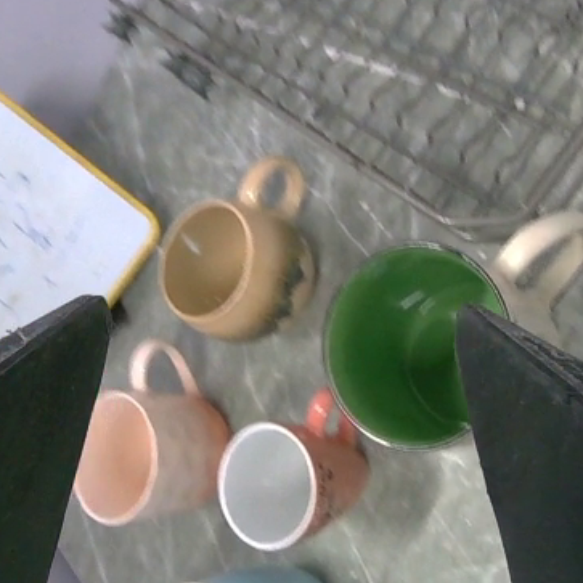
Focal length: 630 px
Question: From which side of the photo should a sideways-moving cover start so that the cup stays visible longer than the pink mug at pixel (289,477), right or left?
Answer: right

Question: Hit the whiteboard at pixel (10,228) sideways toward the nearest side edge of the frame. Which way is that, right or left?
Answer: left

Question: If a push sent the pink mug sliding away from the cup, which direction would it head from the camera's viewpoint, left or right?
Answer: right

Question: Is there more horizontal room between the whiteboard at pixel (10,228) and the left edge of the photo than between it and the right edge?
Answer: no

